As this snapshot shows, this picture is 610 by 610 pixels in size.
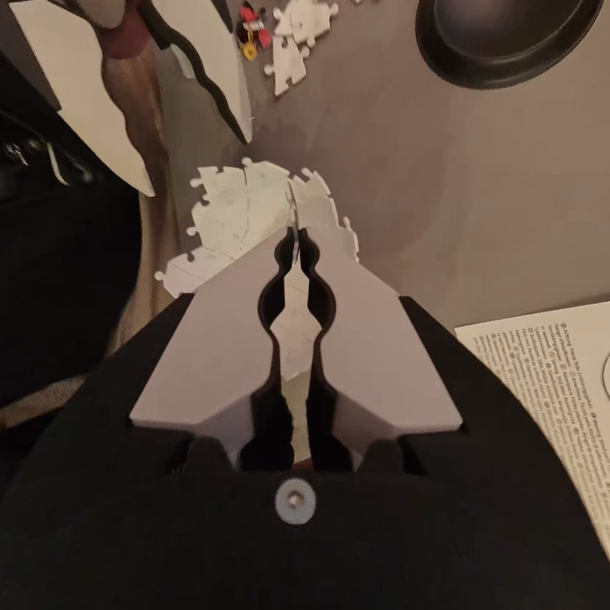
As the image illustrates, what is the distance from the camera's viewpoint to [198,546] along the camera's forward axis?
0.161 feet

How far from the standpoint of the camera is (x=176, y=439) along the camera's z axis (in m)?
0.064

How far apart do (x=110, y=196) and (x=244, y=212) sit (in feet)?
0.444

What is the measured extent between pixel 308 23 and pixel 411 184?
132 mm

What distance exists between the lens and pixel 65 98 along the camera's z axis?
0.143 m

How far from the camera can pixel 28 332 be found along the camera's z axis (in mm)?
237

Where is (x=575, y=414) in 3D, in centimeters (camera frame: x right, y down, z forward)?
(14.6, 5.6, 20.1)

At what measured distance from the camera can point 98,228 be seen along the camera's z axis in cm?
26.7

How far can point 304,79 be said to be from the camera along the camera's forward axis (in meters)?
0.223

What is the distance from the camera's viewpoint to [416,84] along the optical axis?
0.200 meters

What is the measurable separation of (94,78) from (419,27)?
185 mm

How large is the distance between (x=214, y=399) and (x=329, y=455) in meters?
0.210

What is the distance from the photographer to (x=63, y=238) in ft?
0.793

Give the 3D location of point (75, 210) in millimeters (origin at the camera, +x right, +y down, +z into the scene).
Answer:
(-172, -73, 246)

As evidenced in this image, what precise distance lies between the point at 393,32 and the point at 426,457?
0.795 ft

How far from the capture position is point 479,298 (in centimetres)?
20.9

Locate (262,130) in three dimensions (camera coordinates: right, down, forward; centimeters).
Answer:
(-3.2, -13.1, 24.0)
